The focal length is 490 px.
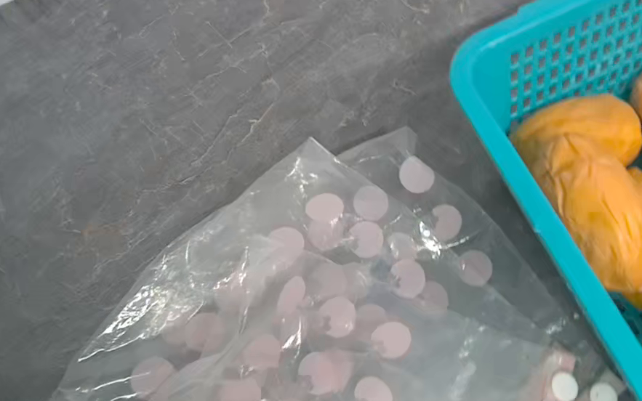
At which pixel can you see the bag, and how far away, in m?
[307,336], 0.337 m

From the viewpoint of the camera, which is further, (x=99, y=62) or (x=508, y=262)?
(x=99, y=62)

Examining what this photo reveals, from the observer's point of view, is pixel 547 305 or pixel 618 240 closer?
pixel 618 240

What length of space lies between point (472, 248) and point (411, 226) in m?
0.046

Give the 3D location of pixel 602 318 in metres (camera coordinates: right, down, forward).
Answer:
(0.131, 0.052, 0.211)

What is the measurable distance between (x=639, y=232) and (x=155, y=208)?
0.340 metres

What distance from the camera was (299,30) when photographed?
17.92 inches

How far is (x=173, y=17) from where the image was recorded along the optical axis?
0.494m

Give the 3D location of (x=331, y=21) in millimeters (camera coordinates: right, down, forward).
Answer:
(13, -155, 451)

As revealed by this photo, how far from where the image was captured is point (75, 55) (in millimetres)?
498

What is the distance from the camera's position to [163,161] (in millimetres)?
427

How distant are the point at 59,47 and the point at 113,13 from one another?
5.8 centimetres

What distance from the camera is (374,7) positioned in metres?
0.448

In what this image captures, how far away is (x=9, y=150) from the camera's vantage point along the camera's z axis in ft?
1.527

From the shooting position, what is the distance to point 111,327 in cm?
33.4

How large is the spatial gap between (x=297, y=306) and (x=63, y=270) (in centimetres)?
18.7

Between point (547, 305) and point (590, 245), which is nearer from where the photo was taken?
point (590, 245)

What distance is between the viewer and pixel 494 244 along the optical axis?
0.333m
